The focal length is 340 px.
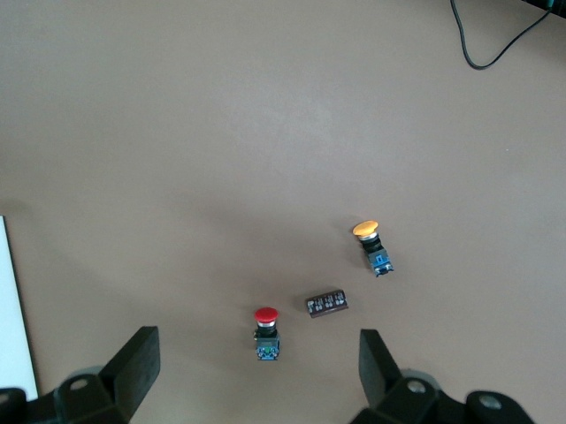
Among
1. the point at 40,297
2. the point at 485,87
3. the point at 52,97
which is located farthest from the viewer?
the point at 40,297

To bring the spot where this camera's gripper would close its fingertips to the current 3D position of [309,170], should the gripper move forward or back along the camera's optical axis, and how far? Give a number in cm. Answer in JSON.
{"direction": "forward", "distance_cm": 36.8}

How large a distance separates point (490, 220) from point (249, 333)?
426mm

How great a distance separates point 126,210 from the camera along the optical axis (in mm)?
554

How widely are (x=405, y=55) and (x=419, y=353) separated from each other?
1.551 ft

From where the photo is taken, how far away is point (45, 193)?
557 millimetres

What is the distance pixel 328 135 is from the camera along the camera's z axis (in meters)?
0.524

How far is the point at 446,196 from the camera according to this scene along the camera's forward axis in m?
0.528

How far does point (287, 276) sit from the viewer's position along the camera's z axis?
55.6 cm

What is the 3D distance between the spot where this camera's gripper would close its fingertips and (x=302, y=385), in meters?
0.477

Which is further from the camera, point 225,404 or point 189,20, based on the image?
point 225,404

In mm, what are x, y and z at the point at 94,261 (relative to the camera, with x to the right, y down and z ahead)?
(-319, 80, 568)

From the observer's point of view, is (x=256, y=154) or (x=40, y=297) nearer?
(x=256, y=154)

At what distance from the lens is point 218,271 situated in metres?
0.560

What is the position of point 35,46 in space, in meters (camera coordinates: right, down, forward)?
(-0.387, -0.260, 0.527)

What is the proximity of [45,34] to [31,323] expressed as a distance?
47.9 cm

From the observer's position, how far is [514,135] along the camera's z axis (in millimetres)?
511

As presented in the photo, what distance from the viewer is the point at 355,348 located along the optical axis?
1.856 ft

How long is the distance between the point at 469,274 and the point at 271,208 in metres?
0.331

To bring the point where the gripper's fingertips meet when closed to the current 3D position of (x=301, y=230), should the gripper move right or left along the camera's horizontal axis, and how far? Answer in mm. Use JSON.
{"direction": "right", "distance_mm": 36}

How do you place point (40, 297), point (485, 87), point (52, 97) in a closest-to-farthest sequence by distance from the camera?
point (485, 87) < point (52, 97) < point (40, 297)

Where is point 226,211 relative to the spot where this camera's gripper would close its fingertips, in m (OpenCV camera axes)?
(-0.082, -0.063, 0.383)

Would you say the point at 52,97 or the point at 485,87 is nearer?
the point at 485,87

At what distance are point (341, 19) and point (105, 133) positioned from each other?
0.403 metres

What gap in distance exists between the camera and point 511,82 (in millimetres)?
501

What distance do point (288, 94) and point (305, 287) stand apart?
304mm

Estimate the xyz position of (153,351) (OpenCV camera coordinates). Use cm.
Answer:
(-5.6, 5.9, 14.5)
